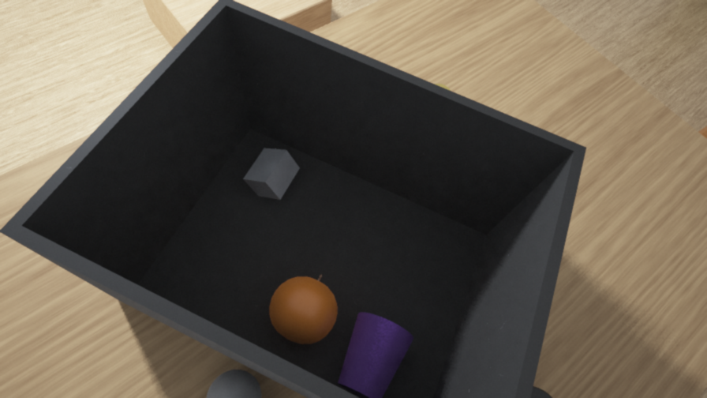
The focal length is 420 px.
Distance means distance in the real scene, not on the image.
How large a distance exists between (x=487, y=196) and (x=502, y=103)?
26.3cm

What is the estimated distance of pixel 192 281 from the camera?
0.521m

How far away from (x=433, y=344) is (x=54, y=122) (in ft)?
5.333

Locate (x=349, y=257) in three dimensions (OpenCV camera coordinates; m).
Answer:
(-0.005, 0.078, 0.555)

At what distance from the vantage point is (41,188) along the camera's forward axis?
32.7 centimetres

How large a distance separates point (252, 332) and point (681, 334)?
0.562 metres

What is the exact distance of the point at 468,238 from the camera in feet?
1.921

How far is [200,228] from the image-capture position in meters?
0.552

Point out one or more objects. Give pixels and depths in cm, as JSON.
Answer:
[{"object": "cup", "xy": [373, 355], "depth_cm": 44.3}, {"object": "block", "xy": [271, 173], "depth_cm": 54.0}]

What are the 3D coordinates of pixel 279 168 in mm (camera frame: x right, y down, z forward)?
(-97, -40, 551)

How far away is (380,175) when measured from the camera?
0.581 meters

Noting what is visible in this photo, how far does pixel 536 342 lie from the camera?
31.3cm

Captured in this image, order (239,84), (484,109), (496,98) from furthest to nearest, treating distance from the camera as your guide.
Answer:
(496,98)
(239,84)
(484,109)

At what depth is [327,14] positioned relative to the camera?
1.592m

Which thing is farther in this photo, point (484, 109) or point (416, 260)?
point (416, 260)

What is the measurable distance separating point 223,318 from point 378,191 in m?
0.267

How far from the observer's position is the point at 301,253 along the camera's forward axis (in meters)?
0.551

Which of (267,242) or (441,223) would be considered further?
(441,223)
